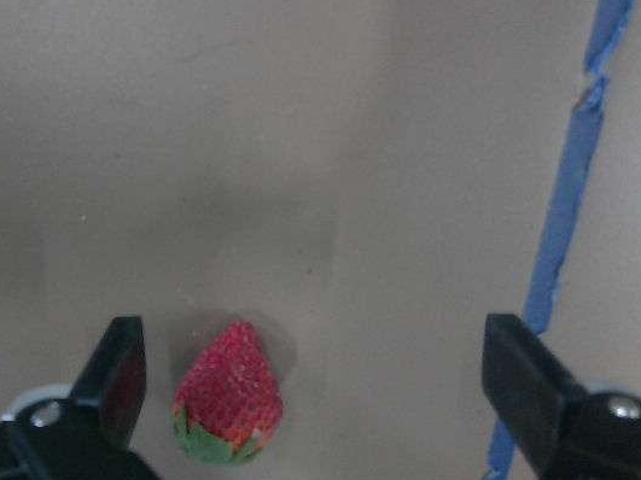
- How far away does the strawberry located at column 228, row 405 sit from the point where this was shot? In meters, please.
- I'd estimate 0.154 m.
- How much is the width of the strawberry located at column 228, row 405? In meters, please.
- That'd be about 0.029 m.
